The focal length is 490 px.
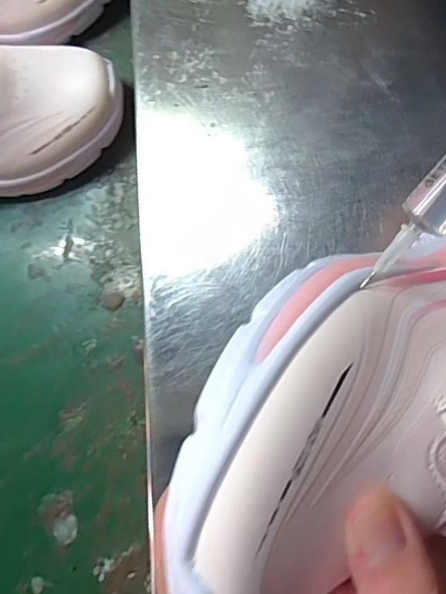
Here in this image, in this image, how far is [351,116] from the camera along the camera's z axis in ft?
0.99

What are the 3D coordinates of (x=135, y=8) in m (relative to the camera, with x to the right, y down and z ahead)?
(-0.060, -0.205, 0.342)

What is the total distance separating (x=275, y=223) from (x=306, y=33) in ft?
0.46

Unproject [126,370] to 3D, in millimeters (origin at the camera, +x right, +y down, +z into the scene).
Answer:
(-58, 45, 343)

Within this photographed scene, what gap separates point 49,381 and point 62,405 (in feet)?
0.06

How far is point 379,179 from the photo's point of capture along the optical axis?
294 millimetres

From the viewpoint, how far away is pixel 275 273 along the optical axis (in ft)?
0.98

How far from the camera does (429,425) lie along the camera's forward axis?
0.458 feet

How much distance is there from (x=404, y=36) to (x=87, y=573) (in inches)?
15.60

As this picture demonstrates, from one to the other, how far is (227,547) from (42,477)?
25.3 cm

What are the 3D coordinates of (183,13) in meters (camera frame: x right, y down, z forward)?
(-0.027, -0.201, 0.335)

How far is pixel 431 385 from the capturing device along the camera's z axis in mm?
143

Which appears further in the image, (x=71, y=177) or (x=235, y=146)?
(x=71, y=177)

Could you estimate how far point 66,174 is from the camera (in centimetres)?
36.0

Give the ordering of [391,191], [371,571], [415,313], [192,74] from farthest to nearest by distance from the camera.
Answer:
[192,74], [391,191], [415,313], [371,571]

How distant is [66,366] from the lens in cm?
35.1

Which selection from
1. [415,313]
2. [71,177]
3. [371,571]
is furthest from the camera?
[71,177]

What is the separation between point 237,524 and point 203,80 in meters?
0.29

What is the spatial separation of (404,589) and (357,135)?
25.4cm

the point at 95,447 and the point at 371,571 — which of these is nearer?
the point at 371,571

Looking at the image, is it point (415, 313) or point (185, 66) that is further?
point (185, 66)

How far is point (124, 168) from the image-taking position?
1.184 ft

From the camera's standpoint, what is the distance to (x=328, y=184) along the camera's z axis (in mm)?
301
